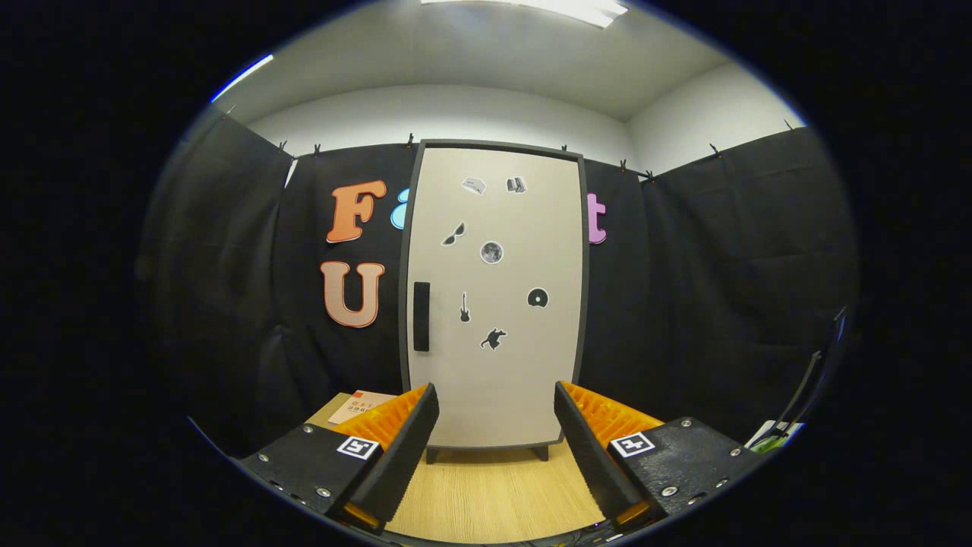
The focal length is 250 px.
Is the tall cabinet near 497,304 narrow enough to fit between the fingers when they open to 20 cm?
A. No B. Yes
A.
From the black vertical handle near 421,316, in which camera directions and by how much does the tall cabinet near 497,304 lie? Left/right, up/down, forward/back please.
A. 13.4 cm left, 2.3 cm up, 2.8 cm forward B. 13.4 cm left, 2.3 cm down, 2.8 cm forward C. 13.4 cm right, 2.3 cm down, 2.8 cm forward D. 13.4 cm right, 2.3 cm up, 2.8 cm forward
D.
